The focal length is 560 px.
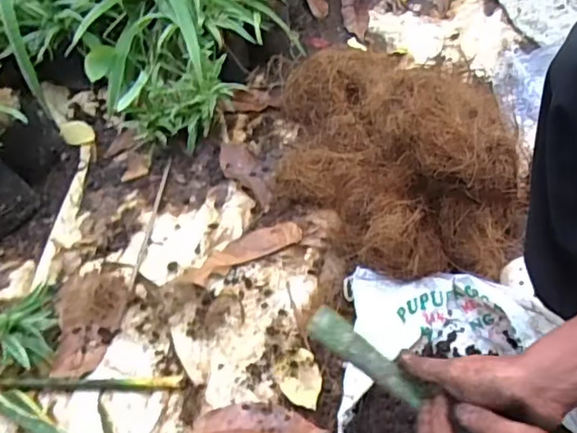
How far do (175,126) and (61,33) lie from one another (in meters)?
0.25

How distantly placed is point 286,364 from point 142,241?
1.073ft

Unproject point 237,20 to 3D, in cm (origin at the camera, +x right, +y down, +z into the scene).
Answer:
(-8.4, -33.9, 96.7)

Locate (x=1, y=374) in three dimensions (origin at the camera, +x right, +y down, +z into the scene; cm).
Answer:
(-36.3, 20.0, 84.6)

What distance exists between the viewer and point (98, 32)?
107.5cm

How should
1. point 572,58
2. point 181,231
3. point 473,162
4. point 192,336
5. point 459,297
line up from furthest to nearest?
point 181,231 → point 192,336 → point 459,297 → point 473,162 → point 572,58

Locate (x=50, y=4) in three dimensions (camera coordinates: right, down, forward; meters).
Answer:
(-0.400, -0.371, 1.028)

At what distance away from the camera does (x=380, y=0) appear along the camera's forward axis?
45.24 inches

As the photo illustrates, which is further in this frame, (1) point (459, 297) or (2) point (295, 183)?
(2) point (295, 183)

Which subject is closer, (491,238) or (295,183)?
(491,238)

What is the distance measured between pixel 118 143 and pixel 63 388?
42.6 centimetres

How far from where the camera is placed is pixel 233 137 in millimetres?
1022

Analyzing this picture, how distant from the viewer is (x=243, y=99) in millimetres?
1050

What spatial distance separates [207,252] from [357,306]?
0.26m

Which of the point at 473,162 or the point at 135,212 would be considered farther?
the point at 135,212

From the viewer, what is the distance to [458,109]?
69.2 centimetres

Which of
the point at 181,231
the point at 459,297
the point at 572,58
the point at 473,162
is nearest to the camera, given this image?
the point at 572,58

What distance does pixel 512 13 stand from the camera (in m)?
1.01

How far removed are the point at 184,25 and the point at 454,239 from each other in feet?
1.83

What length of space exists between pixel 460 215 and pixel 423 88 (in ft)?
0.82

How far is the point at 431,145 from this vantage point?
68.4 cm

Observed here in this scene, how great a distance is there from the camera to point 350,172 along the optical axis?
0.83 m

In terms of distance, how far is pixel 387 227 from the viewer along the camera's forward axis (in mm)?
725
